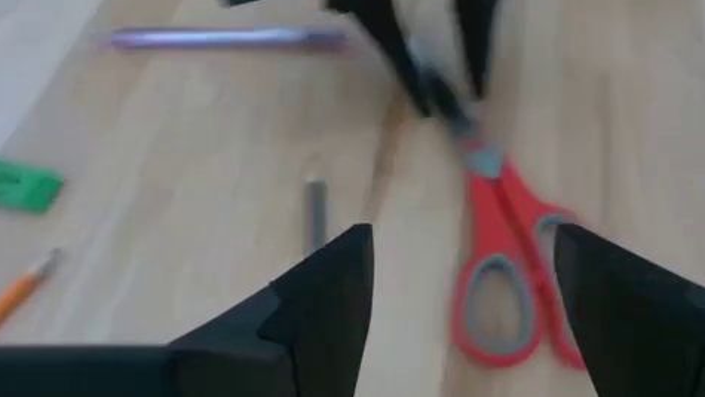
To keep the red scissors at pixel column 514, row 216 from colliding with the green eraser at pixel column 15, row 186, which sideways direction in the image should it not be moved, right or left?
Left.

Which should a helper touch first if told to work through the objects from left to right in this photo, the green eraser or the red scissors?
The green eraser.

